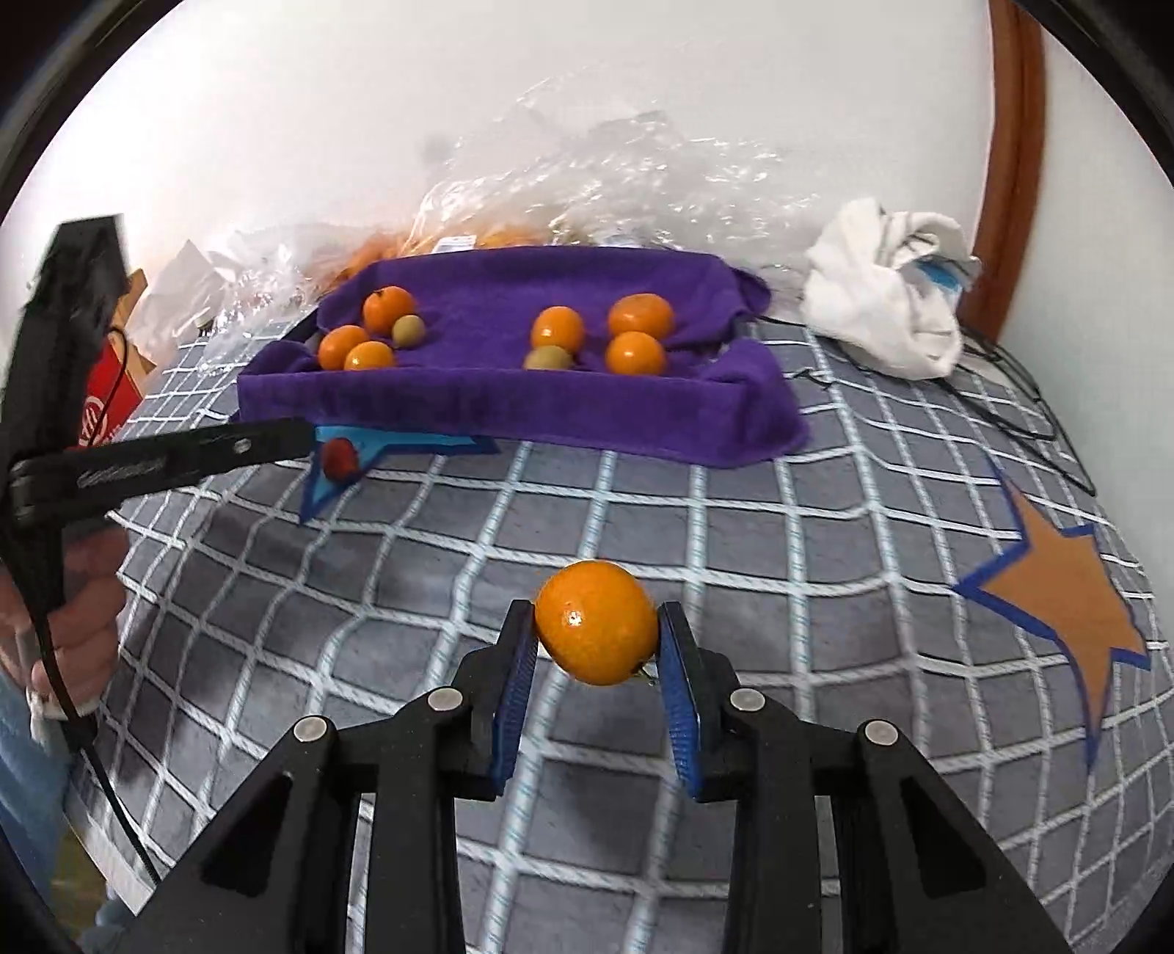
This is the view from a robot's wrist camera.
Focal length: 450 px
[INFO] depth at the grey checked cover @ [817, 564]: 0.167 meters
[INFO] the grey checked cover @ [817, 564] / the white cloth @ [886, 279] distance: 0.215 meters
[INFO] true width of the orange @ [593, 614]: 0.028 meters
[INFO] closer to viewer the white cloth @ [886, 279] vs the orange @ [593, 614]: the orange
